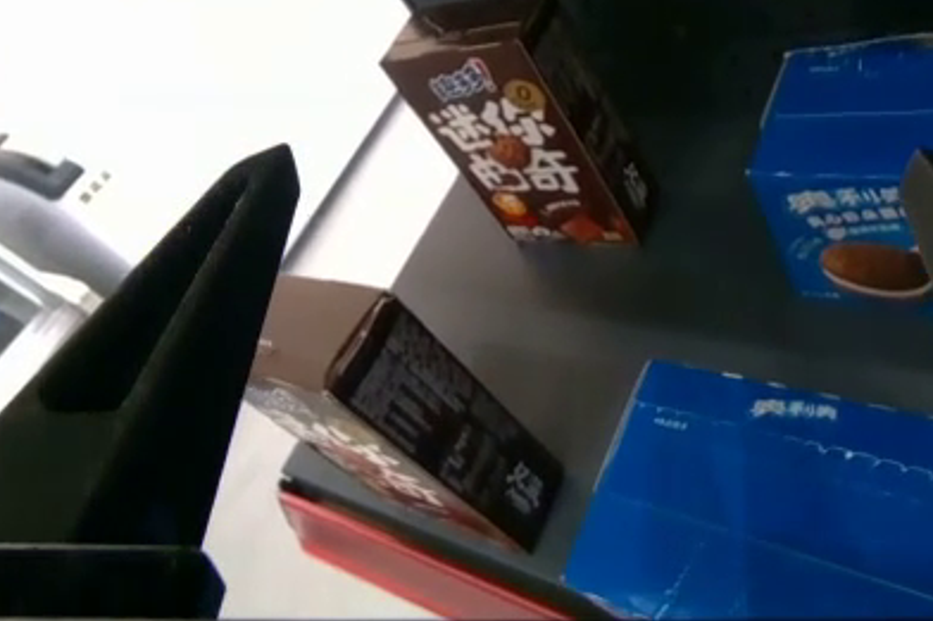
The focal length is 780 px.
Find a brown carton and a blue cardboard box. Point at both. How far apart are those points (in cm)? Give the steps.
Brown carton: at (486, 72), depth ≈ 36.8 cm
Blue cardboard box: at (793, 503), depth ≈ 21.7 cm
Offset in the image plane ≈ 17.8 cm
Depth offset = 36.8 − 21.7 = 15.1 cm
Distance = √(offset in the image plane² + depth offset²) = √(17.8² + 15.1²) = 23.3 cm
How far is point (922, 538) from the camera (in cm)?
19.6
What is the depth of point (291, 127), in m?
1.87
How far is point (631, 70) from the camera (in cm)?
48.3
